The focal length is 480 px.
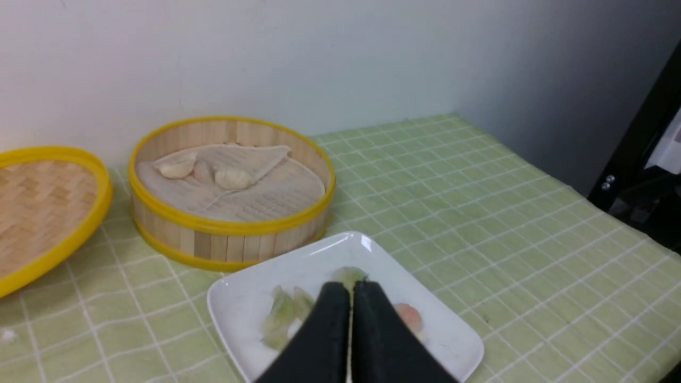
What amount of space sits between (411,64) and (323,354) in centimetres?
87.7

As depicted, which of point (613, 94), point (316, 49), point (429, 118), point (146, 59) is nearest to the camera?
point (146, 59)

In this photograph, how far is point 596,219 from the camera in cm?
80.5

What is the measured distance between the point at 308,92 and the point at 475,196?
328mm

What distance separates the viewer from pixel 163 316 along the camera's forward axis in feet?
1.625

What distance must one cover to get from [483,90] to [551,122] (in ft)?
1.258

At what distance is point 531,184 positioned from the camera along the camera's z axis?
0.863m

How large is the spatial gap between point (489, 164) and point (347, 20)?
1.207 feet

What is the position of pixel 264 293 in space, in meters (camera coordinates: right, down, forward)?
(-0.087, 0.107, 0.533)

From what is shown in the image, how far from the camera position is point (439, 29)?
0.890 meters

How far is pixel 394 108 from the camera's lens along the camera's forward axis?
37.36 inches

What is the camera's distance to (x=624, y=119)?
1646 mm

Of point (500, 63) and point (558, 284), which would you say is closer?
point (558, 284)

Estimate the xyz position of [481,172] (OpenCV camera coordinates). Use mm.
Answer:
(250, -45, 867)

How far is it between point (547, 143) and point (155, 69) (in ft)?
3.742

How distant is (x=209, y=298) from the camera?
48.8 cm

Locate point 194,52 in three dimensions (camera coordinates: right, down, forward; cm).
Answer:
(-20.1, -19.6, 65.4)

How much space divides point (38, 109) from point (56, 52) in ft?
0.254

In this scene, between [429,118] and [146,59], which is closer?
[146,59]

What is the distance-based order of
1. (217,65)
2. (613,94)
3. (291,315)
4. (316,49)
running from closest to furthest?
(291,315) → (217,65) → (316,49) → (613,94)

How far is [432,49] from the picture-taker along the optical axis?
2.991 ft

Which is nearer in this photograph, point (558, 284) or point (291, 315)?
point (291, 315)

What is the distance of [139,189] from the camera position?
547mm
